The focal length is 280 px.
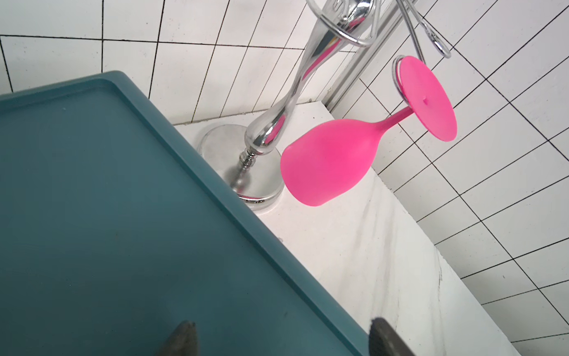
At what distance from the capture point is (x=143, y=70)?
0.328 m

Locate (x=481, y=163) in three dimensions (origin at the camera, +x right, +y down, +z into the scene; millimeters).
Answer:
(362, -26, 523)

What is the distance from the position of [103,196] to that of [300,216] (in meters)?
0.359

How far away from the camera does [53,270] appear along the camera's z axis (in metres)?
0.096

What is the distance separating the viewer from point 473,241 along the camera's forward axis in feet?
1.865

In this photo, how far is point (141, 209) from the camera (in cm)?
11.8

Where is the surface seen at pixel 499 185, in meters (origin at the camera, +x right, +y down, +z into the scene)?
(0.387, 0.012, 0.513)

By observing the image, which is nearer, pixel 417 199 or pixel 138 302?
pixel 138 302

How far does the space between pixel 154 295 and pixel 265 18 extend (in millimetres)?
375

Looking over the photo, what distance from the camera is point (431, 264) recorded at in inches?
21.89

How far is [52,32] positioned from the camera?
24.2 centimetres

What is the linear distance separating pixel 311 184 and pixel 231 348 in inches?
8.24

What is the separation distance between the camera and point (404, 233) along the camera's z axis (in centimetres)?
56.5

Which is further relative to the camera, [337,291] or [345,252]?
[345,252]

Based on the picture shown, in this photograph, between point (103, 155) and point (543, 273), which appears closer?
point (103, 155)

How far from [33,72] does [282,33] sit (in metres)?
0.314

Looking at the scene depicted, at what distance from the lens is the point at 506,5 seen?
1.450ft

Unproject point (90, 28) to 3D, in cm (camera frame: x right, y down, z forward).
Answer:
(-18.6, -13.5, 25.9)

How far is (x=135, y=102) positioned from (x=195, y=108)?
0.314 meters

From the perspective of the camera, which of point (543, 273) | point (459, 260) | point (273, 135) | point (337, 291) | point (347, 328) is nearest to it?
point (347, 328)

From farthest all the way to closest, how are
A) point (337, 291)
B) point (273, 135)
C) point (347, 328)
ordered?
point (337, 291), point (273, 135), point (347, 328)

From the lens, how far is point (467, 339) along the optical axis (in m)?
0.493

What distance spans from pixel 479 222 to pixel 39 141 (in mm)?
658
